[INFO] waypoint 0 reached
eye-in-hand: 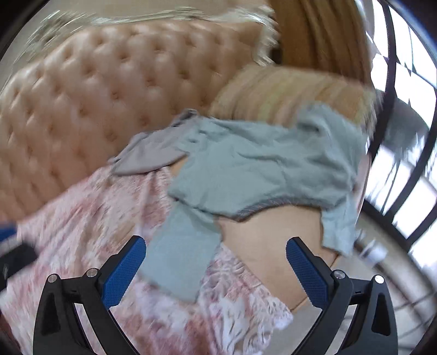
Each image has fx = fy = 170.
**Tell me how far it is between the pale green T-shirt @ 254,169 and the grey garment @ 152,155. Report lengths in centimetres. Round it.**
29 centimeters

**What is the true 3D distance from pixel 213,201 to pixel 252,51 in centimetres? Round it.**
83 centimeters

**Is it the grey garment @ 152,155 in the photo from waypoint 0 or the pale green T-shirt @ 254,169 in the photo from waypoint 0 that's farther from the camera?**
the grey garment

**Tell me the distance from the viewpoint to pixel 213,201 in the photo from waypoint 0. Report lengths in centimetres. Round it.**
28 centimeters

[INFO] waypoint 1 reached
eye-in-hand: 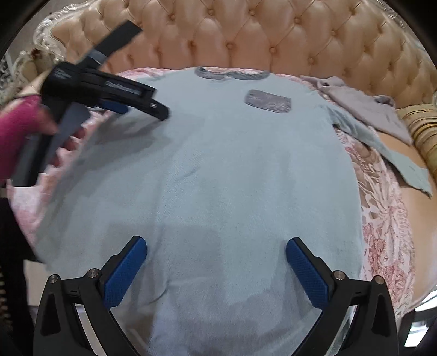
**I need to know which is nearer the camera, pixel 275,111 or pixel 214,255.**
pixel 214,255

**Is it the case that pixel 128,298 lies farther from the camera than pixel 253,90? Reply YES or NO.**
NO

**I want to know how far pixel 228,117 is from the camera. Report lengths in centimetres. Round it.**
20 centimeters

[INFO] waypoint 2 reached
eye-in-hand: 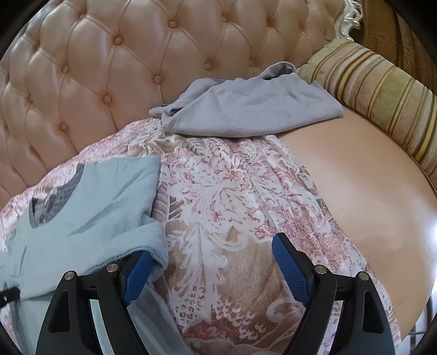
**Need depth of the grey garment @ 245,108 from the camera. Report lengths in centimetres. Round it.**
27 centimeters

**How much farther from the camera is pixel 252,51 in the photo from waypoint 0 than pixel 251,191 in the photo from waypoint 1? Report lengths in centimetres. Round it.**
51 centimeters

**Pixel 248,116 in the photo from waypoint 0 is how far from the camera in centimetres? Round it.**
45 centimeters

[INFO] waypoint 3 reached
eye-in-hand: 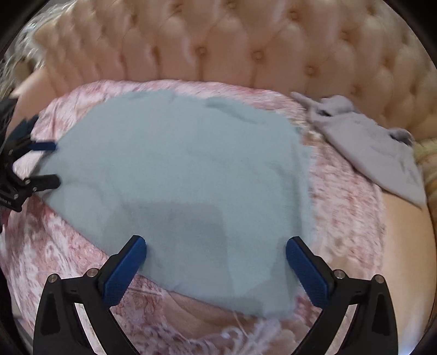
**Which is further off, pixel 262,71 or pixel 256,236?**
pixel 262,71

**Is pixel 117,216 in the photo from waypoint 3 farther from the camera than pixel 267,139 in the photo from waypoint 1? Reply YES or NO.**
NO

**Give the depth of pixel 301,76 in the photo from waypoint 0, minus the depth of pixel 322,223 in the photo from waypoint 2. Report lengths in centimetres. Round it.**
25 centimeters

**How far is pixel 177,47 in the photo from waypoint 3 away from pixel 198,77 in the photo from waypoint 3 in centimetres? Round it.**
11 centimeters

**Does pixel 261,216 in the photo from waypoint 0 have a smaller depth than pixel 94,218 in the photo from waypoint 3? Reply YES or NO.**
NO

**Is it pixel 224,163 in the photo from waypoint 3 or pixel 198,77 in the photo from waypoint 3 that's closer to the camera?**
pixel 224,163 in the photo from waypoint 3

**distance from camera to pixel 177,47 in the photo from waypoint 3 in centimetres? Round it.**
31 centimeters

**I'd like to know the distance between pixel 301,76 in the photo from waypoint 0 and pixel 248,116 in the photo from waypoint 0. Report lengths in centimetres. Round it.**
23 centimeters

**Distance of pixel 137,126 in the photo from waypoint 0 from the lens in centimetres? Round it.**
55 centimeters

